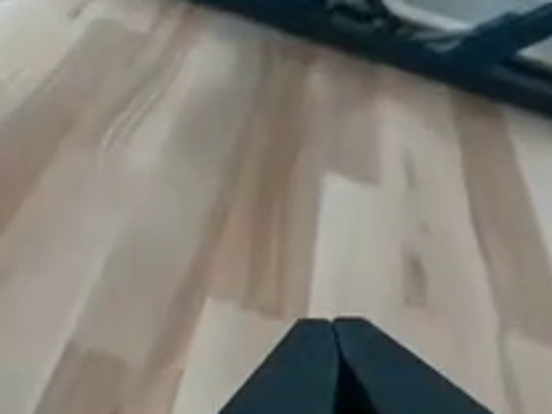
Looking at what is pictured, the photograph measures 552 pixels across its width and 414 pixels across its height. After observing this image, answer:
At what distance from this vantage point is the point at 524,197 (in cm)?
53.2

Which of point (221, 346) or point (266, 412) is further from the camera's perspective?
point (221, 346)

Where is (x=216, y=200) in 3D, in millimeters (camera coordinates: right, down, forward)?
(-30, -3, 424)

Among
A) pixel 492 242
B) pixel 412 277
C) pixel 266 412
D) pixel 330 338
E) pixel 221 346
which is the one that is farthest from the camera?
pixel 492 242

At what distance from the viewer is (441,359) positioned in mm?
369

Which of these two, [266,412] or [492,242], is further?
[492,242]

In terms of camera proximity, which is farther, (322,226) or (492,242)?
(492,242)

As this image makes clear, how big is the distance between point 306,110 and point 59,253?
0.781ft

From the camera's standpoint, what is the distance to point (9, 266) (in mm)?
334

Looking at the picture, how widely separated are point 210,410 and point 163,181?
0.492ft

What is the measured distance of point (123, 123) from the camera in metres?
0.459

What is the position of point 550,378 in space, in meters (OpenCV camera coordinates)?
(0.121, 0.076, 0.382)

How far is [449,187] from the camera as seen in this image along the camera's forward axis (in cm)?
51.6

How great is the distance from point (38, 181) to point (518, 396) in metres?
0.231

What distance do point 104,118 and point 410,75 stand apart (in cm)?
28.3

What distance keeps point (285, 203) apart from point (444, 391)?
360 millimetres

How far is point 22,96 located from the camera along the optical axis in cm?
45.2

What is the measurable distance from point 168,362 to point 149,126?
7.26 inches

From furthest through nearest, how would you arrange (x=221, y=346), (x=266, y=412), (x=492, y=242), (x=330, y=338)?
(x=492, y=242), (x=221, y=346), (x=330, y=338), (x=266, y=412)

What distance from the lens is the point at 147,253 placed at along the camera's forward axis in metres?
0.369

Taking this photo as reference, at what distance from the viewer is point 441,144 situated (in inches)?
22.31

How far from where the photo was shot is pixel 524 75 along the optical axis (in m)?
0.675

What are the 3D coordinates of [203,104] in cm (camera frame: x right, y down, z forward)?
(-4.3, -6.0, 50.7)
